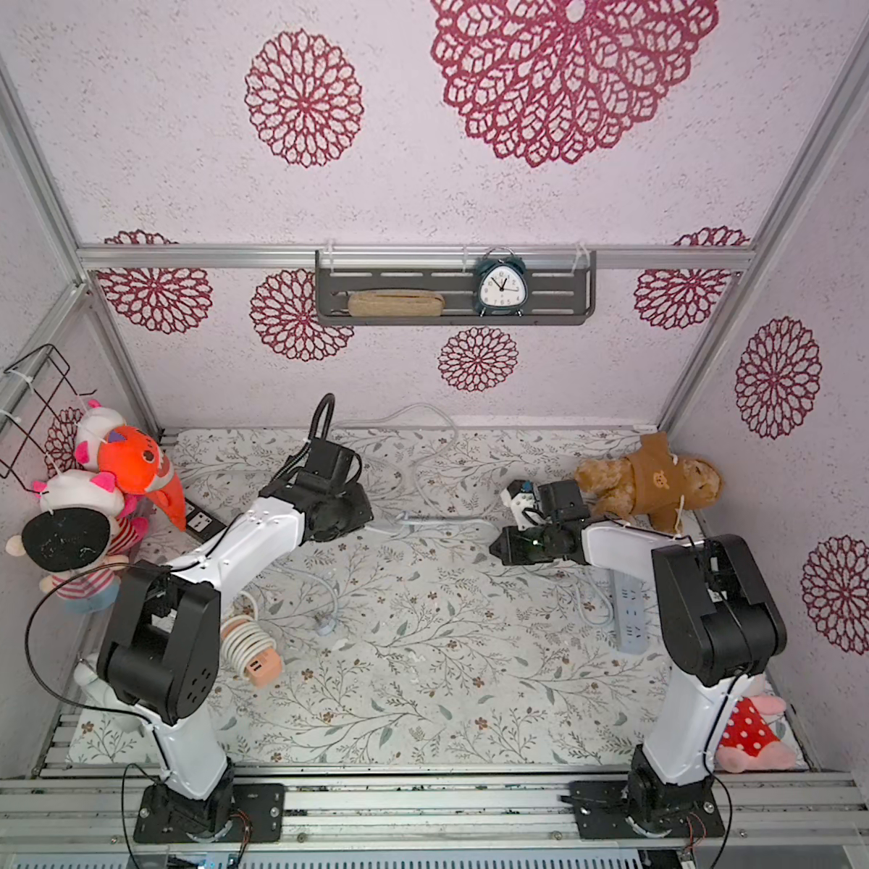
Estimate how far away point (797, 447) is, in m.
0.893
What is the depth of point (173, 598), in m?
0.518
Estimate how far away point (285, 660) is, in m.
0.901
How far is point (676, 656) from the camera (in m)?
0.553
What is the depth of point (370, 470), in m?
1.168
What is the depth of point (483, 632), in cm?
93.1
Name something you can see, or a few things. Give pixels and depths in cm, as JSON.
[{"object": "tan pouch on shelf", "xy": [362, 303], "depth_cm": 89.6}, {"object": "orange fish plush toy", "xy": [135, 463], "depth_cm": 90.6}, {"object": "teal alarm clock", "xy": [495, 292], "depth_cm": 91.7}]
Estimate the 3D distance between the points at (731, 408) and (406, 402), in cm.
65.7
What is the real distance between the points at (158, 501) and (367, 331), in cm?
52.0
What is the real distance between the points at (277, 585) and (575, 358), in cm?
77.2
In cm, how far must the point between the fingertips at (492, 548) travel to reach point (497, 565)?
3.8
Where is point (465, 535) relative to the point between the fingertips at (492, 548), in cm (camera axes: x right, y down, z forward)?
-4.3, -1.9, 5.1
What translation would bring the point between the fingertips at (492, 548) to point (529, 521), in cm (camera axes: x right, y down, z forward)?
4.6, -5.7, -8.6
